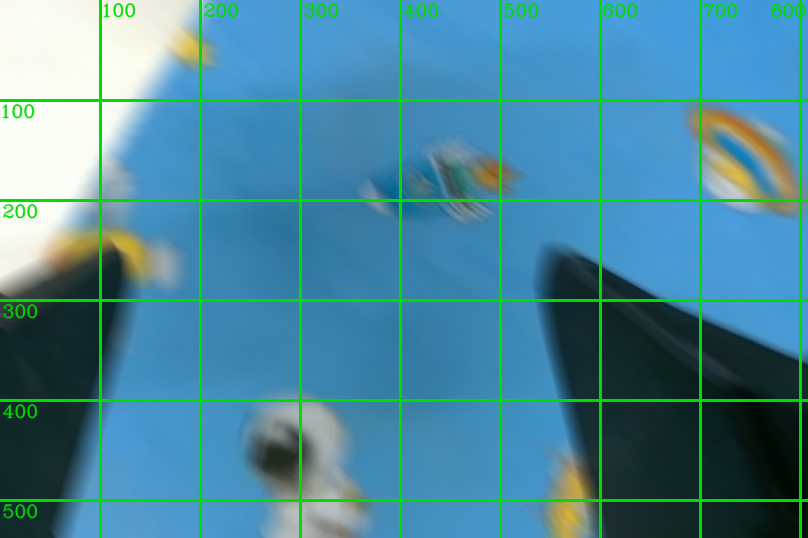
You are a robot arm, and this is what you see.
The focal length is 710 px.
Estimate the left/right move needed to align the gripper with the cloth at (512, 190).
Just about 65 mm to the right.
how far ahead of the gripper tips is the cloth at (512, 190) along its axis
93 mm more.
